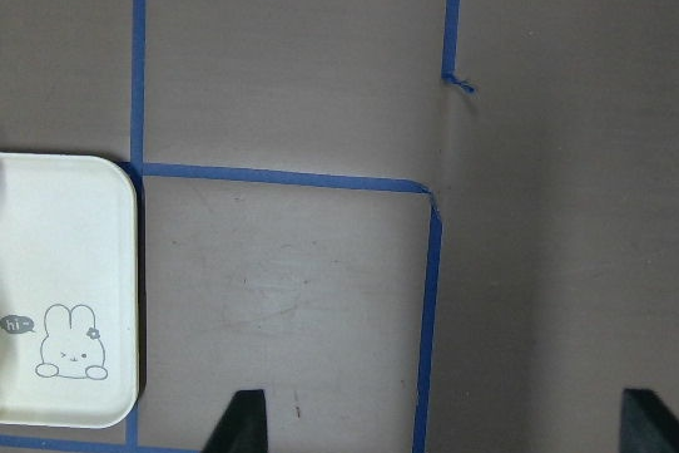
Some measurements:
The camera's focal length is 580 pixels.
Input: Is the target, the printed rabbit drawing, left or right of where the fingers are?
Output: left
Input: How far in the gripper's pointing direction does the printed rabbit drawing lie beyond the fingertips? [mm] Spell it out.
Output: three hundred six millimetres
